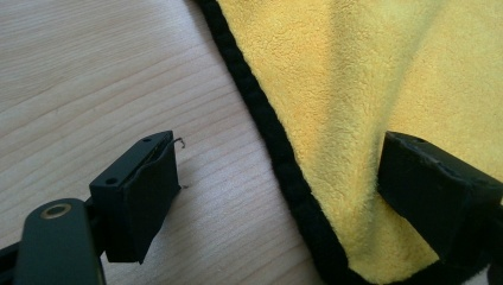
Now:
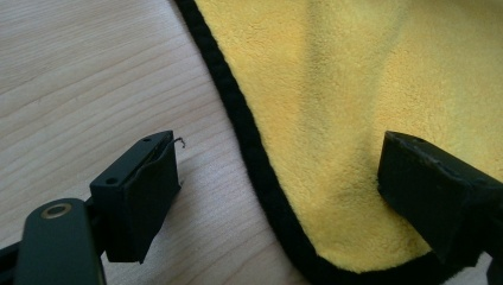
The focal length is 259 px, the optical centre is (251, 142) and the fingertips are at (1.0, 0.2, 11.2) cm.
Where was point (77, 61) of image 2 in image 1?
[95, 70]
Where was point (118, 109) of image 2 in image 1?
[136, 121]
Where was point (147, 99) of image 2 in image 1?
[166, 110]
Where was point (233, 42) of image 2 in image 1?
[258, 53]
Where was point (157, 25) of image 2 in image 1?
[175, 35]
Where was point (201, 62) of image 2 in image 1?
[222, 73]
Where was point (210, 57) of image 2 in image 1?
[236, 69]
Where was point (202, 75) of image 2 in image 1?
[225, 87]
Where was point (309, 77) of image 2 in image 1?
[335, 84]
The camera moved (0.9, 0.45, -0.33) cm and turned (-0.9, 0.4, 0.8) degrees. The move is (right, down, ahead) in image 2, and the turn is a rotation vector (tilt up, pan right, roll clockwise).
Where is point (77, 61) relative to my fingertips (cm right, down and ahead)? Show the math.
Same point in image 1: (95, 70)
Lens distortion: small
Without the rotation = (95, 70) rotated by (0.9, -0.4, -0.8) degrees = (91, 68)
Shift in x = 91 − 77 = 14 px
Pixels from centre = 91 − 251 = -160 px
Depth = (focal length × move right − pixels from centre × move ahead) ÷ shift = (259 × 0.9 − (-160) × (-0.33)) ÷ 14 = (233.1 − 52.8) ÷ 14 = 180.3 ÷ 14 = 12.9 cm
Right of the camera = (x − centre x) × depth ÷ focal length = (77 − 251) × 12.9 ÷ 259 = -8.7 cm
Down from the camera = (y − centre y) × depth ÷ focal length = (61 − 142) × 12.9 ÷ 259 = -4.0 cm
Offset = (right, down, depth) − fingertips = (-8.7, -4.0, 12.9) − (1.0, 0.2, 11.2) = (-9.7, -4.2, 1.7) cm
Between the fingers? no
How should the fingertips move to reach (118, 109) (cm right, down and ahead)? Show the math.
Same point in image 1: (136, 121)
Lens distortion: small, but there's too little parallax to triangulate reliably
Depth by eye ≈ 11.9 cm
Right of the camera = (x − centre x) × depth ÷ focal length = (118 − 251) × 11.9 ÷ 259 = -6.1 cm
Down from the camera = (y − centre y) × depth ÷ focal length = (109 − 142) × 11.9 ÷ 259 = -1.5 cm
Offset = (right, down, depth) − fingertips = (-6.1, -1.5, 11.9) − (1.0, 0.2, 11.2) = (-7.1, -1.7, 0.7) cm
Between the fingers? no
